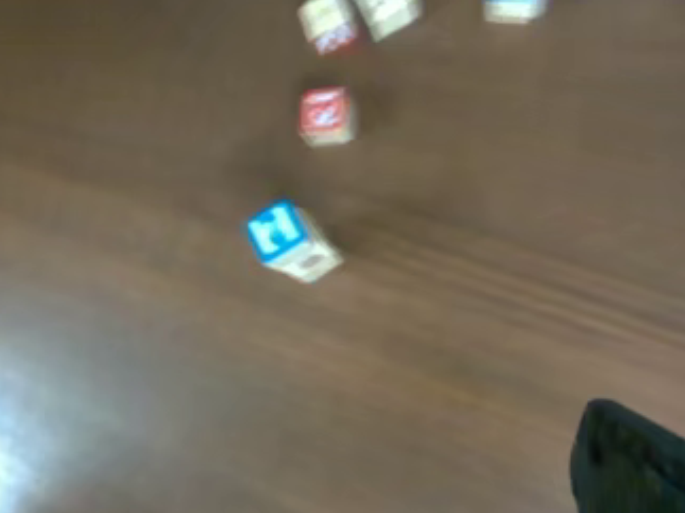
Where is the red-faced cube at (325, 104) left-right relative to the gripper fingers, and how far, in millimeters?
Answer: 56 mm to the right.
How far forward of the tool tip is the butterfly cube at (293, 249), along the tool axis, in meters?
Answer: Roughly 0.28 m.
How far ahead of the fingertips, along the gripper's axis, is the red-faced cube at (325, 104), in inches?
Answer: Roughly 16 in.
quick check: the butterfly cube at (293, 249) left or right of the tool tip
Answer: Right.
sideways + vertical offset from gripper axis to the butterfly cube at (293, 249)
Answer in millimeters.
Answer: 28 mm to the right, 133 mm down.
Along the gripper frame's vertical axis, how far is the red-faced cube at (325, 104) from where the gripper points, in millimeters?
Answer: 83 mm down.
